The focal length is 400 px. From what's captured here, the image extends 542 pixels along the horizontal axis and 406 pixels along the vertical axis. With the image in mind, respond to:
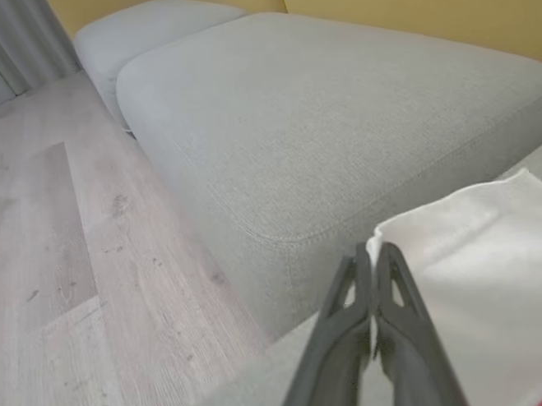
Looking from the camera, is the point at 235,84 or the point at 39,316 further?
the point at 39,316

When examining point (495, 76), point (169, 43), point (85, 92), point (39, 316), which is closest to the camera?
point (495, 76)

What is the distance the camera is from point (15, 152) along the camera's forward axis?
2.083m

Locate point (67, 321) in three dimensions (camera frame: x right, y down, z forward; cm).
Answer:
(-44.0, 26.5, 99.3)

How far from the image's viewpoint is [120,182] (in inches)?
58.86

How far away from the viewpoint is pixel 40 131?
221.8 centimetres

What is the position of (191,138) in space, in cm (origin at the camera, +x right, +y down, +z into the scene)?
(-12.1, -10.2, 69.1)

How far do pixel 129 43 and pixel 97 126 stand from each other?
69.1 centimetres

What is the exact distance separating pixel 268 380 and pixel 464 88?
1.519 feet

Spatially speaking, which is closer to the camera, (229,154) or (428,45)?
(229,154)

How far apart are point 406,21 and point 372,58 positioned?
25.9 centimetres

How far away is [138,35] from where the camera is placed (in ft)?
4.874

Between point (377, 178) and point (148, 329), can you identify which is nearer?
point (377, 178)

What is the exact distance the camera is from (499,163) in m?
0.464

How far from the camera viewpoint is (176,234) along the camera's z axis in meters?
1.136

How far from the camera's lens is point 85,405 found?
0.788 metres

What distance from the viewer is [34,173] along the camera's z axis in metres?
1.807

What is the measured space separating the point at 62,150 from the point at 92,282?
102.3 cm

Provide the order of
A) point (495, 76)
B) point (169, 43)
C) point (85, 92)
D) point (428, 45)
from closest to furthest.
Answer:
point (495, 76) < point (428, 45) < point (169, 43) < point (85, 92)

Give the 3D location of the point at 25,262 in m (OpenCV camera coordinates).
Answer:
(-0.660, 0.167, 1.265)

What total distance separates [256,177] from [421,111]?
231mm

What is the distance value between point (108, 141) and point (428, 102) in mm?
1583

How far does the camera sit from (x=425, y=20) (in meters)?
0.804
